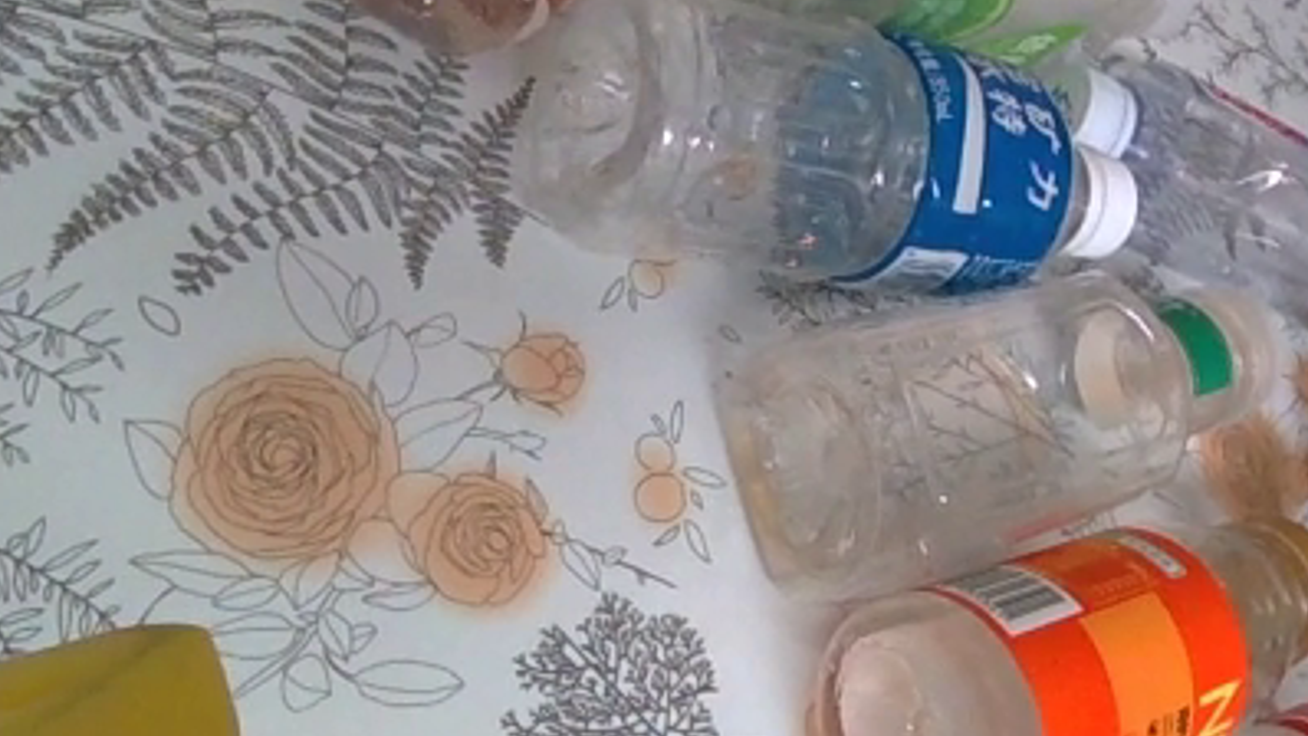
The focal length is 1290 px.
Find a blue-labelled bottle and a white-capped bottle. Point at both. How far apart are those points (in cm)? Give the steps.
Blue-labelled bottle: at (711, 126), depth ≈ 25.6 cm
White-capped bottle: at (908, 441), depth ≈ 27.5 cm
Difference in the image plane ≈ 7.8 cm
Depth difference = 27.5 − 25.6 = 1.9 cm
Total distance = √(difference in the image plane² + depth difference²) = √(7.8² + 1.9²) = 8.0 cm
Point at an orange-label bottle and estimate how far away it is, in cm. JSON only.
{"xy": [1128, 639], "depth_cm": 27.3}
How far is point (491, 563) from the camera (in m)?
0.261
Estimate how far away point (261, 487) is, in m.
0.240
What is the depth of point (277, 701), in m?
0.229
